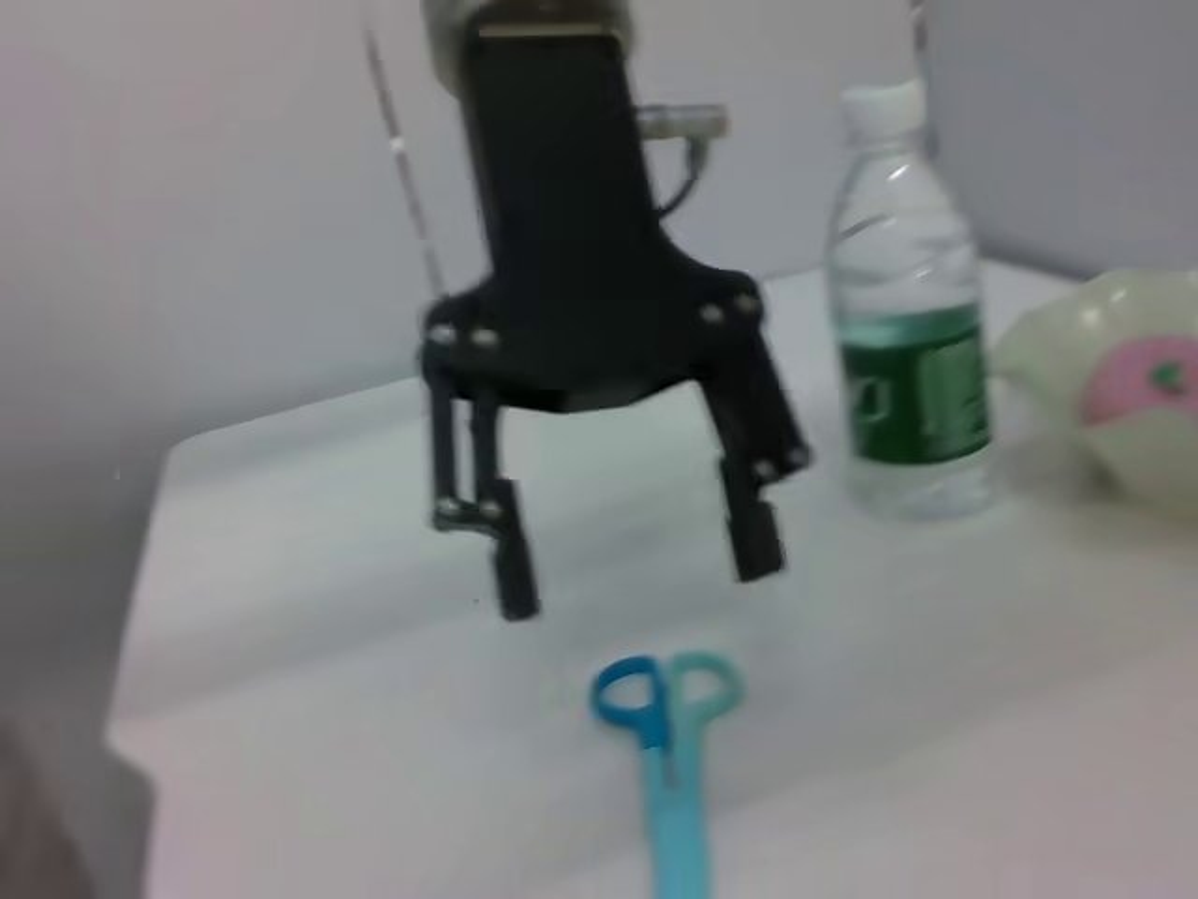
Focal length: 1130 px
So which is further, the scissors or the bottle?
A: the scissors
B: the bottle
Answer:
B
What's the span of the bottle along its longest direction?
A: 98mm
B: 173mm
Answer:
B
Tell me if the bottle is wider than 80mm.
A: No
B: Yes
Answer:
A
